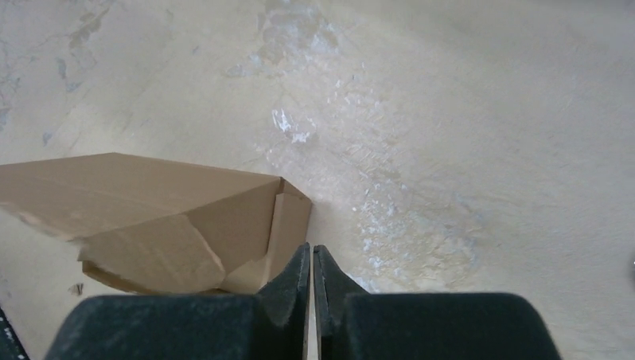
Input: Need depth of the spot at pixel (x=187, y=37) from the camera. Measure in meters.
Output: Maybe 0.371 m.
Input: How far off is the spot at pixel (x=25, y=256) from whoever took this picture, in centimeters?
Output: Maybe 39.6 cm.
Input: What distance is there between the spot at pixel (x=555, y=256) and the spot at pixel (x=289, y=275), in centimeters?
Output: They're about 19.4 cm apart.
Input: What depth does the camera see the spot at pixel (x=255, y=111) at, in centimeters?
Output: 31.8 cm, roughly.
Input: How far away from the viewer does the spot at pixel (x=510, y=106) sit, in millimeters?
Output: Around 241 mm.
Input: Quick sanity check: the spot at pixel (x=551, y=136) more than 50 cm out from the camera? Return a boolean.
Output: False
